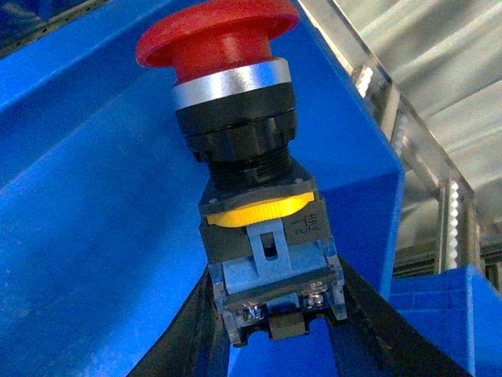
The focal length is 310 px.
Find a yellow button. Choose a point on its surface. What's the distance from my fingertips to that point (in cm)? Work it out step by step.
Where the fingertips would meet: at (275, 262), depth: about 10.0 cm
Yellow button: at (272, 208), depth: about 7.0 cm
Forward = object depth - fingertip depth = 7.0 - 10.0 = -3.0 cm
Right of the fingertips: about -0.3 cm
Down from the fingertips: about -1.9 cm
Total distance = sqrt(forward^2 + right^2 + down^2) = sqrt((-3.0)^2 + (-0.3)^2 + (-1.9)^2) = 3.6 cm
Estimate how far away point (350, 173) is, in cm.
47.4
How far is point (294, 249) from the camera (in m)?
0.078
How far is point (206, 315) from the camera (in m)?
0.070
